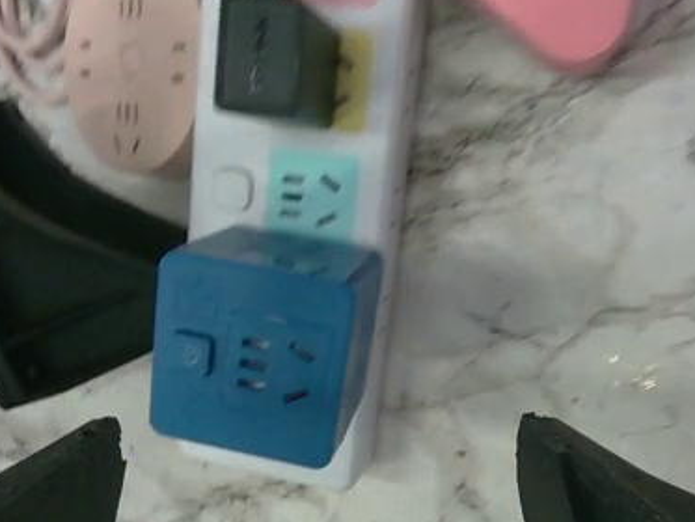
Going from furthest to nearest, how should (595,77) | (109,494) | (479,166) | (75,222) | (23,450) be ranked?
(23,450) → (75,222) → (479,166) → (595,77) → (109,494)

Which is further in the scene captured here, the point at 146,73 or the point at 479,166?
the point at 146,73

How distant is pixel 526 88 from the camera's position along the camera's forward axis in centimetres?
25.9

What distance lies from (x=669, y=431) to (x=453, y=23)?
0.162 metres

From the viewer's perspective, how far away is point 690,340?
0.759ft

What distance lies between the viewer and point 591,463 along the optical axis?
10.7 cm

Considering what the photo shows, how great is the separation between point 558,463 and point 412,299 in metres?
0.177

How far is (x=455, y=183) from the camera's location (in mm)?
278

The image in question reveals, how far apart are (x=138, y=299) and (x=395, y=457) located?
124 millimetres

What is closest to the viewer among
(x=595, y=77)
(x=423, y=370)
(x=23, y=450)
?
(x=595, y=77)

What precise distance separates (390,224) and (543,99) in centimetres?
6.8

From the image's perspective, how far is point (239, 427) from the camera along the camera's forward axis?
216 mm

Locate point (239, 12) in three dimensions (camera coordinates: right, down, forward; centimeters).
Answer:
(-3.1, -7.2, 22.1)

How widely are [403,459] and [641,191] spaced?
14.2 cm

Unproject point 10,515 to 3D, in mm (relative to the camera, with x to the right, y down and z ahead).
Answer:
(-46, 34, 96)

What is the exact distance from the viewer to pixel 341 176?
26.6 cm

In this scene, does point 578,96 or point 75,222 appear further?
point 75,222

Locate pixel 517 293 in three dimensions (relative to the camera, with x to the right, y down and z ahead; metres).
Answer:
(0.062, 0.012, 0.266)

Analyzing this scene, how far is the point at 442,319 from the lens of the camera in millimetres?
285

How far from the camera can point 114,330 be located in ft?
0.885

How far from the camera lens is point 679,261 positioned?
23.2 cm

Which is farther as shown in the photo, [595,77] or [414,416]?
[414,416]

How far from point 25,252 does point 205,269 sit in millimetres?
80
